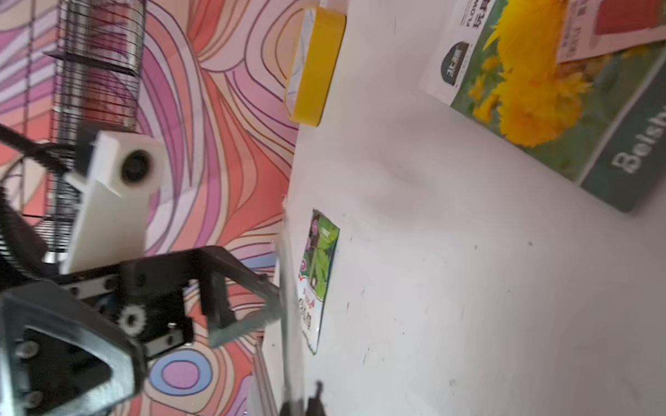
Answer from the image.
### What distance is the point at (311,120) from the camera at?
21.6 inches

### How far does the point at (381,404) lie from the point of view of this shot?
11.7 inches

### Is distance camera to the point at (581,50) smaller than 12 inches?
yes

### Which one is more distant from the lens: the point at (420,180) or the point at (167,8)?
the point at (167,8)

### Estimate the camera's range to the point at (473,125).
9.5 inches

### What's the z-distance of the point at (360,124) from the camera?
16.0 inches

### In three-dimensional space, how far apart are the point at (473,125) and the point at (381,404)?
8.2 inches

